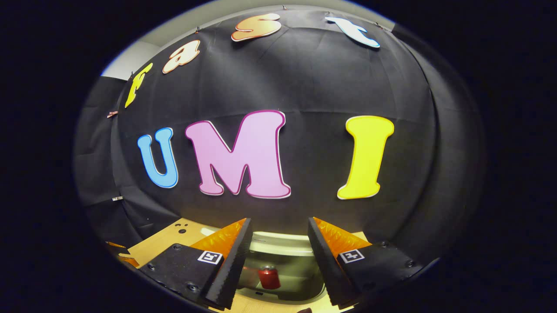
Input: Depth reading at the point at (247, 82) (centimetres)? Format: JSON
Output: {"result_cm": 33.0}
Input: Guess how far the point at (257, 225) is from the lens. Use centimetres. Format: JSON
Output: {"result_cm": 51.6}
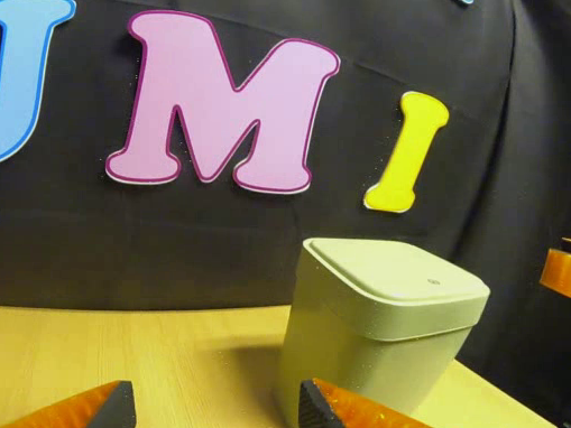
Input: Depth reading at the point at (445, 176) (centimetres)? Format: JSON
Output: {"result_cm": 83.1}
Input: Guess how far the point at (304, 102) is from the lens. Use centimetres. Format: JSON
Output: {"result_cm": 58.3}
